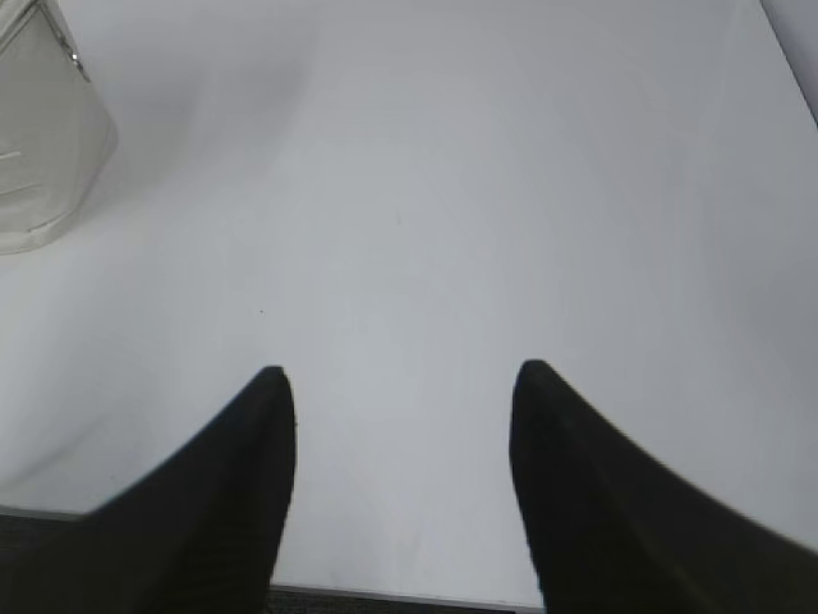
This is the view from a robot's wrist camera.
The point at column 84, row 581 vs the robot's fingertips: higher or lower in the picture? lower
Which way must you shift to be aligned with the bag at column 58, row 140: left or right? left
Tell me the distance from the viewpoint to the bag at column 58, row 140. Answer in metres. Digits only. 0.38
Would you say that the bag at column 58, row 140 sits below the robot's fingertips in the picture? no
